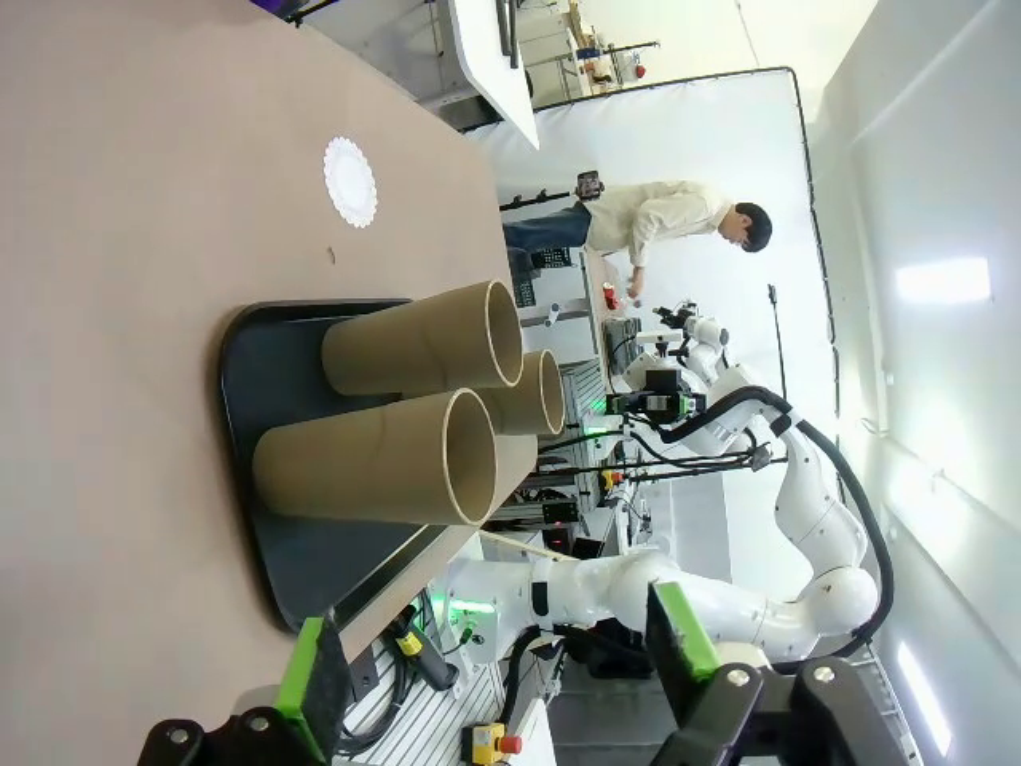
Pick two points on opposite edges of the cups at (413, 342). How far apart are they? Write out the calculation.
Actual span ≈ 16.9 cm
Edges: (320, 352), (520, 332)
Apparent span = √((520 − 320)² + (352 − 332)²) = 201 px
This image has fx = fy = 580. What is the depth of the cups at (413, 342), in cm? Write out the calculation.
Distance from the camera = focal length × actual span / apparent span = 580 × 16.9 / 201 = 48.8 cm
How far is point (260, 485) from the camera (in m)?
0.371
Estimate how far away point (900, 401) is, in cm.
299.2
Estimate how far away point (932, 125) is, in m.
2.275
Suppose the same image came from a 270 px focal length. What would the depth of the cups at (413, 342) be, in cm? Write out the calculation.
Distance from the camera = focal length × actual span / apparent span = 270 × 16.9 / 201 = 22.7 cm
